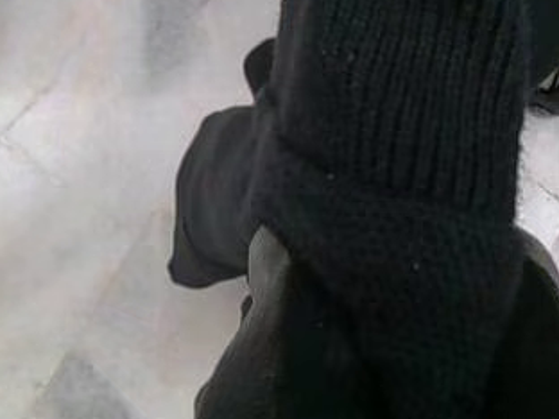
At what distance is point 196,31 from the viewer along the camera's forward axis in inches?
31.88

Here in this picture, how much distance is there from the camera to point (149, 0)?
81.4 centimetres

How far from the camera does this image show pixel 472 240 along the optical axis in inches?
2.41

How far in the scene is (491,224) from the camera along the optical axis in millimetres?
62

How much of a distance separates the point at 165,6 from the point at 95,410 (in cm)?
44.3

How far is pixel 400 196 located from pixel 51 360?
2.607 feet

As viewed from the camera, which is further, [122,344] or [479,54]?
[122,344]

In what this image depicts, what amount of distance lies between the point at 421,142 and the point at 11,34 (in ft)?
2.751

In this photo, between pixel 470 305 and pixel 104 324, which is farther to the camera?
pixel 104 324

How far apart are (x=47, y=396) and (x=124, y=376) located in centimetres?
8.3

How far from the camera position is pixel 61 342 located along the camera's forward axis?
2.628ft

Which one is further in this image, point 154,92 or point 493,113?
point 154,92

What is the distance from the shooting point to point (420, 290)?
6.0 cm

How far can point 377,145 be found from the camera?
6.5 cm

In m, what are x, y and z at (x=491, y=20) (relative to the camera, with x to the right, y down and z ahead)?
(0.018, -0.016, 0.061)

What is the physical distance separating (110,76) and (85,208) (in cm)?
14.8

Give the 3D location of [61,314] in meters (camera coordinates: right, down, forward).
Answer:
(-0.230, 0.110, 0.802)

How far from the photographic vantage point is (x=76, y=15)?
32.16 inches

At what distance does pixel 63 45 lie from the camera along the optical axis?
2.676 ft

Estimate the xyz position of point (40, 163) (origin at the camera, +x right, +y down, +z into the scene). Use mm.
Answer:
(-259, -50, 810)
